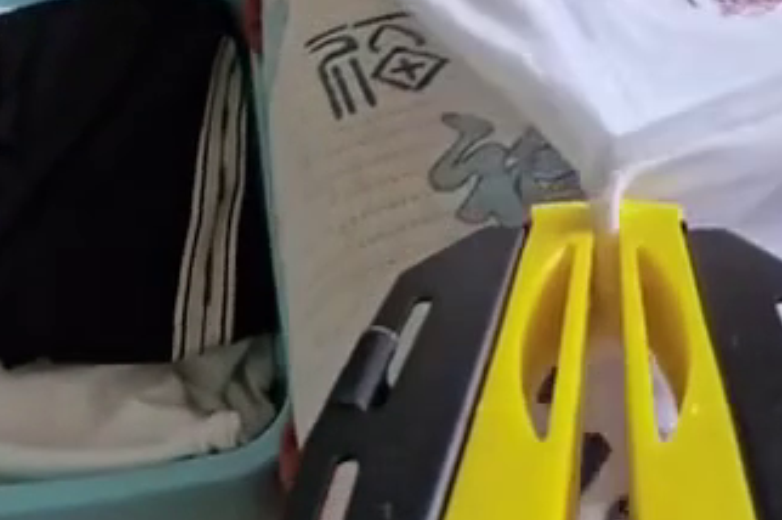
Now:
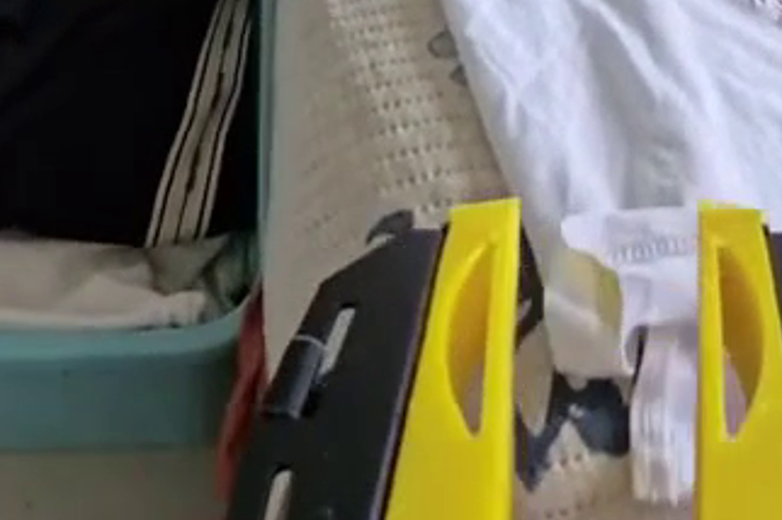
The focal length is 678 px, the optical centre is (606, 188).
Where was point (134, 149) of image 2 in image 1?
[146, 262]
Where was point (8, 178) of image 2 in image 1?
[25, 310]
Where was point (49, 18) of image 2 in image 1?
[41, 133]
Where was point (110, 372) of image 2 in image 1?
[156, 499]
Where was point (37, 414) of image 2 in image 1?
out of view
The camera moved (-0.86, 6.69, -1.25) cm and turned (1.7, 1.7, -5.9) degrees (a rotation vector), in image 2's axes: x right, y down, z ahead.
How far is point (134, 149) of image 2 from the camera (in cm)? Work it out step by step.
Same point in image 1: (146, 262)
Lens distortion: too large to triangulate
Depth ≈ 48.6 cm
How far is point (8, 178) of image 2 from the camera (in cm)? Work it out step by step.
Same point in image 1: (25, 310)
Lens distortion: too large to triangulate
Depth ≈ 40.9 cm
